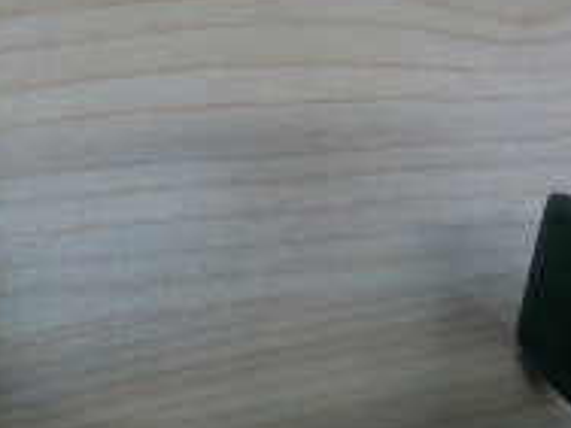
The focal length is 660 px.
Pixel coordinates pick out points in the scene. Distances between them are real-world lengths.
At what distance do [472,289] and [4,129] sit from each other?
0.080 meters

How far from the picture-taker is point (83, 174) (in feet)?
0.343

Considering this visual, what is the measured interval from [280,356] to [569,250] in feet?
0.133

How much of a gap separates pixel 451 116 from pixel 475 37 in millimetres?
19

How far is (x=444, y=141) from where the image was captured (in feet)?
0.391

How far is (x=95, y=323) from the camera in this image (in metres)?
0.095

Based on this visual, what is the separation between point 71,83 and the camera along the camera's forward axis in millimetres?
111

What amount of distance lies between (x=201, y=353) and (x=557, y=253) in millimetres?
48

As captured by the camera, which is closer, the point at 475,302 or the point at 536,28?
the point at 475,302

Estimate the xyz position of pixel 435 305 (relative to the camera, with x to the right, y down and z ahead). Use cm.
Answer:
(2.2, 1.4, 10.7)

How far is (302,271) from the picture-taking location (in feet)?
0.343

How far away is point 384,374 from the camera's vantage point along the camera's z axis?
3.96 inches

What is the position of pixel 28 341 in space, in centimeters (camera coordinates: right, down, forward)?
(-3.8, 1.9, 9.2)

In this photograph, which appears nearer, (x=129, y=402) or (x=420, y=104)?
(x=129, y=402)

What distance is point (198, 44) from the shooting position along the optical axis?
0.390ft

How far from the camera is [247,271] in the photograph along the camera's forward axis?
0.103 meters

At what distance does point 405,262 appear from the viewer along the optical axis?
0.108 m

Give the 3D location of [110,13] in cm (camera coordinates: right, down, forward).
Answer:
(-3.3, -3.8, 11.9)

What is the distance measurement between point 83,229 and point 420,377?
0.182 feet

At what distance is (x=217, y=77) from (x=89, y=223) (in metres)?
0.035

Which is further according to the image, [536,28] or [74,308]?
[536,28]
